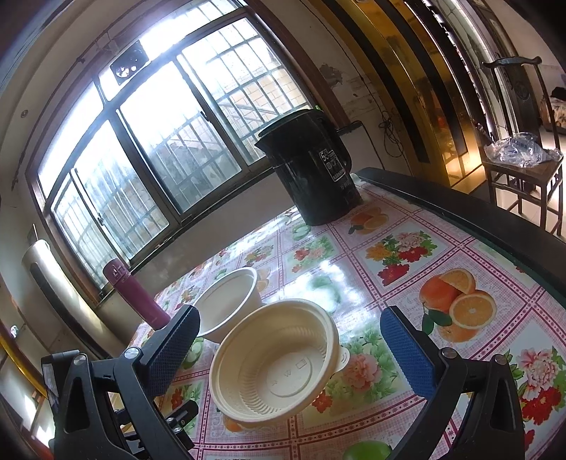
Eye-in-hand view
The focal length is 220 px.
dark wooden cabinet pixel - not in the image
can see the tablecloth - true
